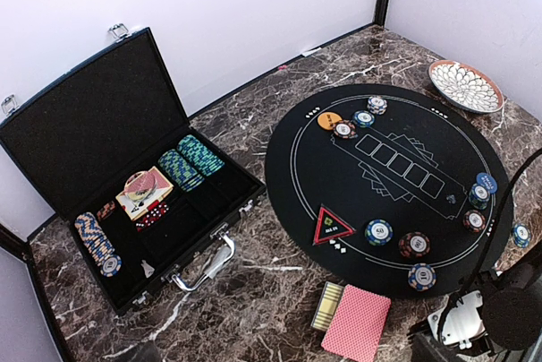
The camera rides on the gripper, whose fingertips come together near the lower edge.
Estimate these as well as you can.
Question: Estimate how far the red-backed card deck at (x=356, y=326) sits to the left or right of the gripper tips. (in inches)
Answer: 3.7 inches to the right

Question: How far ahead, along the approach direction, is the red-backed card deck at (x=356, y=326) from the gripper fingers in inches?
Answer: 7.6 inches

Question: Still short of the red-edged triangular marker at (x=331, y=227) after the jaws advance 29 inches straight ahead? (Y/N)
Answer: N

Question: Side offset from my fingertips to the red-edged triangular marker at (x=331, y=227) in inches?
Answer: 3.0 inches to the right

